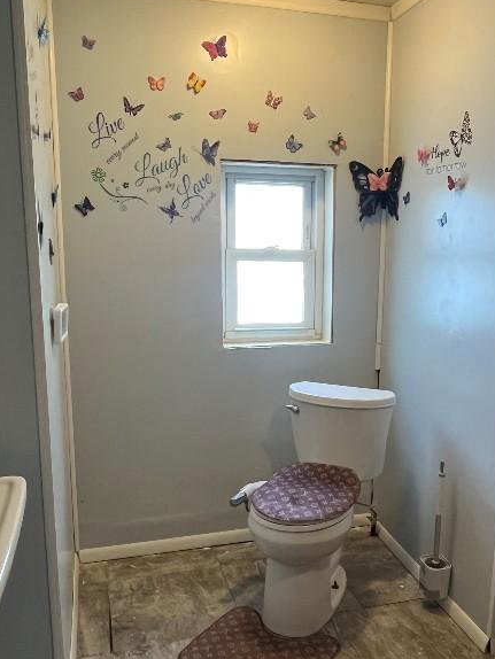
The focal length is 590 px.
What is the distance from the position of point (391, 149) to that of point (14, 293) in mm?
1786

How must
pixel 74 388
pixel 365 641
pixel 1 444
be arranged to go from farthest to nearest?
pixel 74 388 > pixel 365 641 > pixel 1 444

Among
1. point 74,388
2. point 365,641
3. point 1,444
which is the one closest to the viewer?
point 1,444

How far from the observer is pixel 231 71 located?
7.95 ft

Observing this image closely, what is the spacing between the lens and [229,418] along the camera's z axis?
103 inches

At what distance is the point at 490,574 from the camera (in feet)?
6.31

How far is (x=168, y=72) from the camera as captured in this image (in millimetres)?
2369

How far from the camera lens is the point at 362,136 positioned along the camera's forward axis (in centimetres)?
258

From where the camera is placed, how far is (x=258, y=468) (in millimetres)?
2670

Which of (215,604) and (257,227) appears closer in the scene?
(215,604)

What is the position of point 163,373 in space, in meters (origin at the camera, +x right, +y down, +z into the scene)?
(-0.35, 0.19, 2.52)

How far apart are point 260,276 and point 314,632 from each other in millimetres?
1488

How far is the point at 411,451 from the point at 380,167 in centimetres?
125

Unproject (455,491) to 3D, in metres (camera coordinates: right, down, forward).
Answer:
(0.77, 0.60, 2.13)

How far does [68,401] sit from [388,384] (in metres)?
1.39

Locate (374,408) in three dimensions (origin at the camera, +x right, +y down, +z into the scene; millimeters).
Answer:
(492, 304, 2246)

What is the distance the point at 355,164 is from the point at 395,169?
17cm

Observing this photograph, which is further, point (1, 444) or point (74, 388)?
point (74, 388)

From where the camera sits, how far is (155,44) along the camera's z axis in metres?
2.35

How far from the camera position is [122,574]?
2446mm

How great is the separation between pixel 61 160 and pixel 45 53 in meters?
0.37

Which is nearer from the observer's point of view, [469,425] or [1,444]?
[1,444]

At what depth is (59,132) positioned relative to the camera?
2.31m
